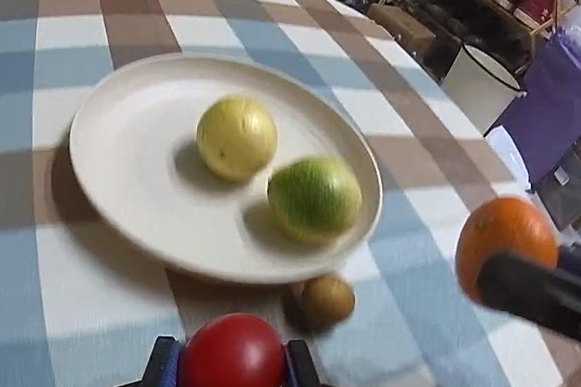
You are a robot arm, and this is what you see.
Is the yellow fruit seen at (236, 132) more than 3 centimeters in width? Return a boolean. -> true
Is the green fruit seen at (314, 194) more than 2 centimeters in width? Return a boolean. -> true
